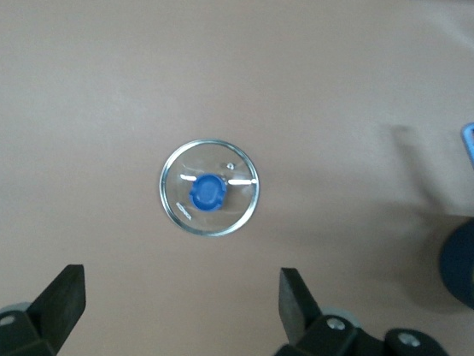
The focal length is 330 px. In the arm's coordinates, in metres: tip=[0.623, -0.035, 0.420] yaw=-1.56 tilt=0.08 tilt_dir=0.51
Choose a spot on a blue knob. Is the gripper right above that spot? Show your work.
Blue knob: at (209, 189)
Going straight down, the gripper lands at: (206, 195)
Gap right in the picture ~ 0.005 m
Gap up in the picture ~ 0.011 m
Picture right, in the arm's axes = (cos(yaw), sin(yaw)) = (cos(-1.56), sin(-1.56)) = (0.011, -1.000)
Picture up, in the arm's axes = (-sin(yaw), cos(yaw)) = (1.000, 0.011)
Move = gap right * picture right + gap up * picture up = 0.005 * (0.011, -1.000) + 0.011 * (1.000, 0.011) = (0.011, -0.005) m
Target = tip + move = (0.623, -0.035) + (0.011, -0.005) = (0.634, -0.040) m
Length of the move = sqrt(0.011**2 + (-0.005)**2) = 0.012 m
Lined up (within 0.02 m)? 0.012 < 0.02, so yes
